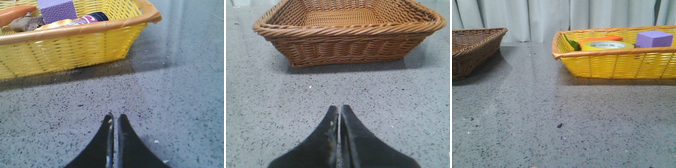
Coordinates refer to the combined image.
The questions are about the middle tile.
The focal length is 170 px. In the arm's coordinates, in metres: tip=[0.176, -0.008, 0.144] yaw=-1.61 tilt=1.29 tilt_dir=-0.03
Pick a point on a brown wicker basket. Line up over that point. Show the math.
Brown wicker basket: at (348, 38)
Going straight down, the gripper lands at: (337, 158)
Error right in the image ≈ 0.013 m
Error up in the image ≈ 0.121 m
Image right, in the arm's axes = (cos(yaw), sin(yaw)) = (cos(-1.61), sin(-1.61)) = (-0.039, -0.999)
Image up, in the arm's axes = (-sin(yaw), cos(yaw)) = (0.999, -0.039)
Move = error right × image right + error up × image up = 0.013 × (-0.039, -0.999) + 0.121 × (0.999, -0.039) = (0.120, -0.018) m
Target = tip + move = (0.176, -0.008) + (0.120, -0.018) = (0.296, -0.026) m
Distance to move = √(0.120² + (-0.018)²) = 0.121 m
Lined up already (within 0.02 m)? 0.121 ≥ 0.02, so no
